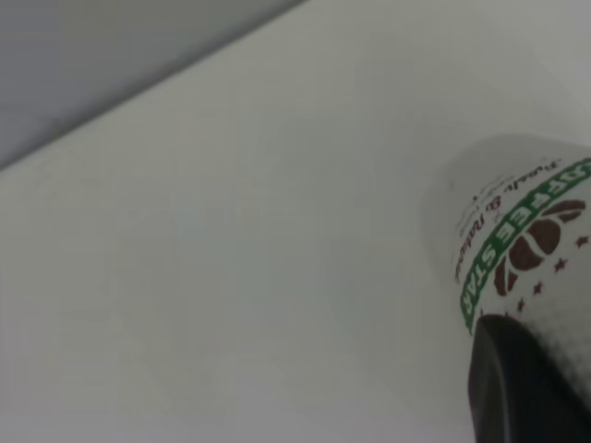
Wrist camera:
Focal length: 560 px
What's the 3D distance the spot at pixel (214, 106) to the spot at pixel (381, 381)? Tell me briefly. Close to 8.7 inches.
What distance separates the spot at pixel (7, 315) from the camera? Tell me briefly. About 17.6 inches.
Out of the spot at pixel (233, 42) and the spot at pixel (349, 255), which is closer in? Tell me briefly. The spot at pixel (349, 255), it seems.
How far does the spot at pixel (103, 90) lie from the point of view of this shot? Tell me briefly. I'd estimate 16.8 inches.
Taking the spot at pixel (381, 381) as the closer one, how much farther is the spot at pixel (214, 106)? Tell me briefly. 3.2 inches more distance.
Quick check: how far is the spot at pixel (7, 315) from the spot at pixel (103, 90)? Tell me briefly. The distance is about 7.5 inches.
Find the depth of the spot at pixel (479, 85). Tell me briefly. I'd say 13.1 inches.
